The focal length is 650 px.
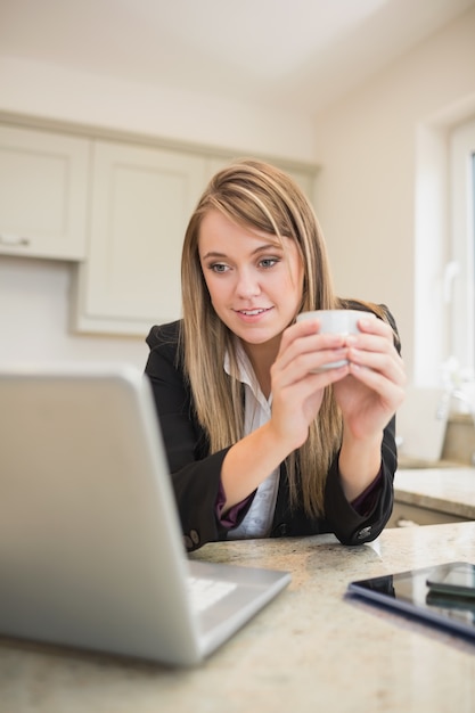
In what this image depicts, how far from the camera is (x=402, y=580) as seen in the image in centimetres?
69

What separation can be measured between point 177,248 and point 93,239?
40cm

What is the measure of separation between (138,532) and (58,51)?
2879mm

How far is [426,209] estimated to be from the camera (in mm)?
2738

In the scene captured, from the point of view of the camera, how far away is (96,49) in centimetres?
279

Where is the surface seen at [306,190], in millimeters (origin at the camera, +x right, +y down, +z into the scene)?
(365, -869, 3436)

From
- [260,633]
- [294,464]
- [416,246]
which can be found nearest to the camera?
[260,633]

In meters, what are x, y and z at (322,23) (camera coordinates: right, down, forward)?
(0.33, -1.27, 2.50)

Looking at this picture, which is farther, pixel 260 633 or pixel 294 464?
pixel 294 464

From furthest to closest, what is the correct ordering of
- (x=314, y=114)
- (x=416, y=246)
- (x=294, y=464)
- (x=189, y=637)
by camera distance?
(x=314, y=114) → (x=416, y=246) → (x=294, y=464) → (x=189, y=637)

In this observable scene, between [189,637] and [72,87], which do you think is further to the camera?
[72,87]

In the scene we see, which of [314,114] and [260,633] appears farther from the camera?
[314,114]

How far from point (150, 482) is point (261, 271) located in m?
0.70

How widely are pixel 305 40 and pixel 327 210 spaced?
0.92 meters

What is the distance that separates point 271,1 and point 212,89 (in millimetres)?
852

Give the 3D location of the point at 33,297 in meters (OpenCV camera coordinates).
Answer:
(-0.98, -0.28, 3.14)

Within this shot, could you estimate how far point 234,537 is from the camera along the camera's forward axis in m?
1.13

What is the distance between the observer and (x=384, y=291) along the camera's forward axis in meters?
2.90

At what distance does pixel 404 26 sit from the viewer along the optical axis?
2.53 m

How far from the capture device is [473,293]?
2648 millimetres

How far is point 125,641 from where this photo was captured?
487 millimetres

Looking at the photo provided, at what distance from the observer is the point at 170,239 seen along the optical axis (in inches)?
122

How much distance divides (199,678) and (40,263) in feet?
9.56
